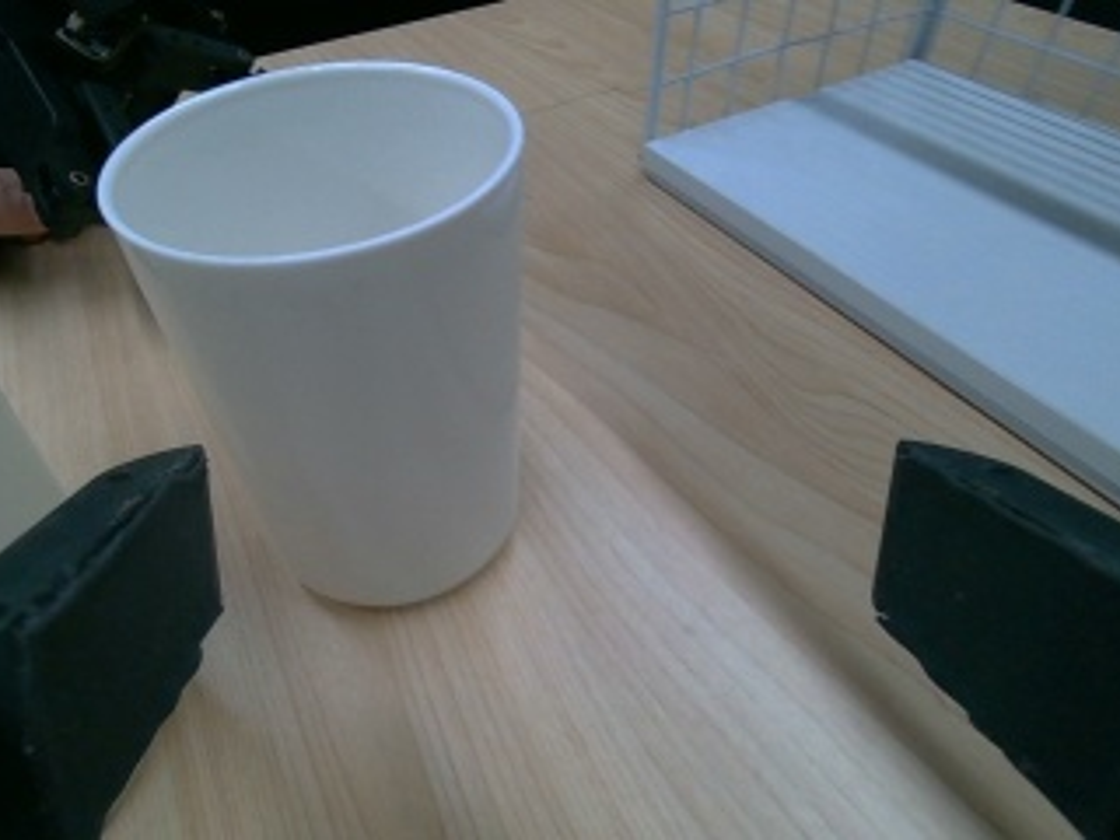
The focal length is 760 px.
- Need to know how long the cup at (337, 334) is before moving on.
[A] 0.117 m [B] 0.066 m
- A
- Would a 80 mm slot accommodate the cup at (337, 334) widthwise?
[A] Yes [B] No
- A
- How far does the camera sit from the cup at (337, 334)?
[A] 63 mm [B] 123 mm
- B
